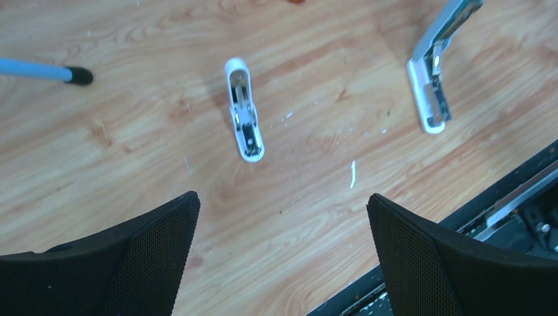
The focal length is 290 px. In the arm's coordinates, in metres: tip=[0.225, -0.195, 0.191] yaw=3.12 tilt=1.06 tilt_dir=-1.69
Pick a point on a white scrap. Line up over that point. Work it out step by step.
White scrap: at (353, 164)
Spot straight below the gripper: (255, 204)
Gap right in the image ≈ 0.119 m
Gap up in the image ≈ 0.053 m
Image right, in the arm's axes = (cos(yaw), sin(yaw)) = (cos(3.12), sin(3.12)) = (-1.000, 0.022)
Image up, in the arm's axes = (-sin(yaw), cos(yaw)) = (-0.022, -1.000)
Move = gap right * image right + gap up * image up = 0.119 * (-1.000, 0.022) + 0.053 * (-0.022, -1.000) = (-0.120, -0.050) m
New position = tip + move = (0.225, -0.195) + (-0.120, -0.050) = (0.105, -0.245) m
Distance to move = sqrt((-0.120)^2 + (-0.050)^2) = 0.130 m
Lined up to begin with (within 0.02 m)? 0.130 >= 0.02, so no
